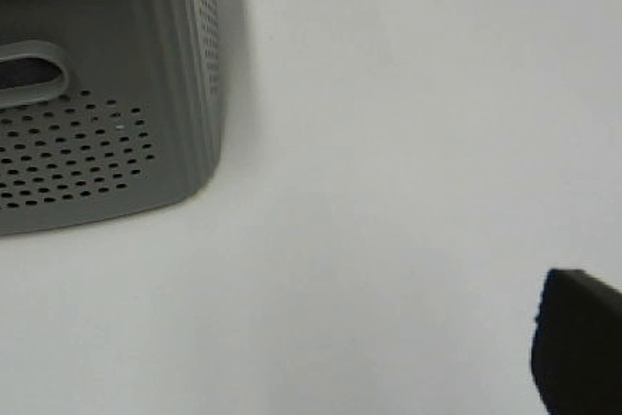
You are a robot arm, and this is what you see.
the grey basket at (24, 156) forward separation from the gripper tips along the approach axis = 0.243 metres
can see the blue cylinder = nope
